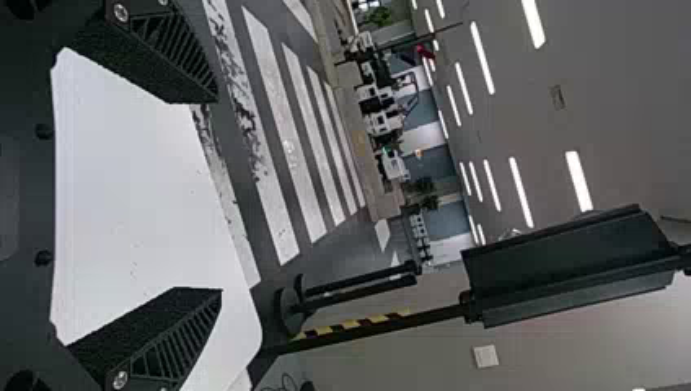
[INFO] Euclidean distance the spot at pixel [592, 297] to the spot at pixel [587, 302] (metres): 0.03
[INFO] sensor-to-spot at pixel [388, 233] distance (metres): 8.18
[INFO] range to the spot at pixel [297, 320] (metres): 2.41
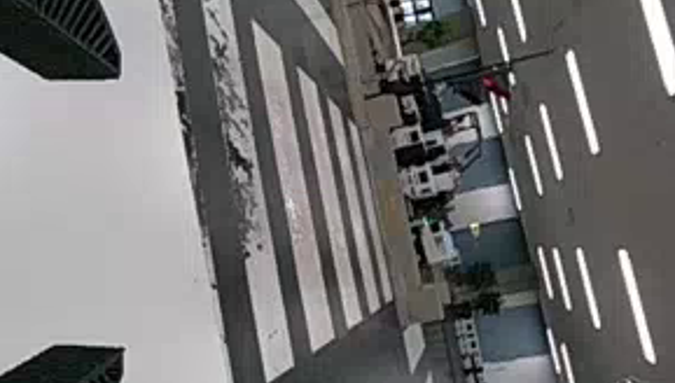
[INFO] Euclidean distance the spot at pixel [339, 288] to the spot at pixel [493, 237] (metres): 10.87
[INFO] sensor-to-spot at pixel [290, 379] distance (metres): 2.69
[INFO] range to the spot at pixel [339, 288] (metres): 4.03
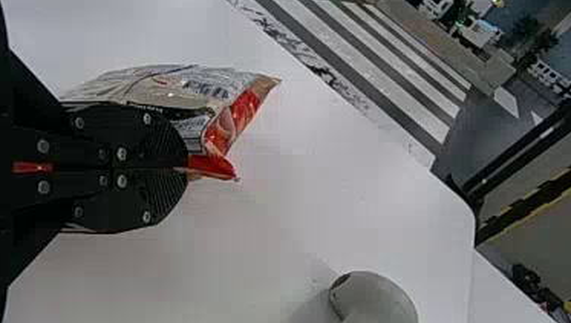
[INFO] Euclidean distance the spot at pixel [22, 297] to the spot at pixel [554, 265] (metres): 2.57
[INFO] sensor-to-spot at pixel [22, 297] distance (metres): 0.21
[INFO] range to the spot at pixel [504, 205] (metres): 2.09
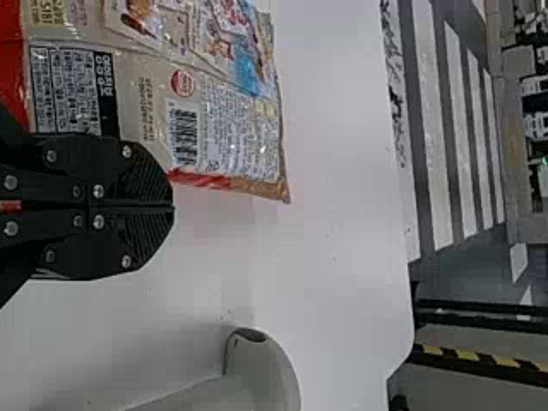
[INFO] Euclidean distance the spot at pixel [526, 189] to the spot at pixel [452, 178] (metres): 4.06
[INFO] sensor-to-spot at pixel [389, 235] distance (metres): 0.55
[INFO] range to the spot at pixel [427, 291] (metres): 2.76
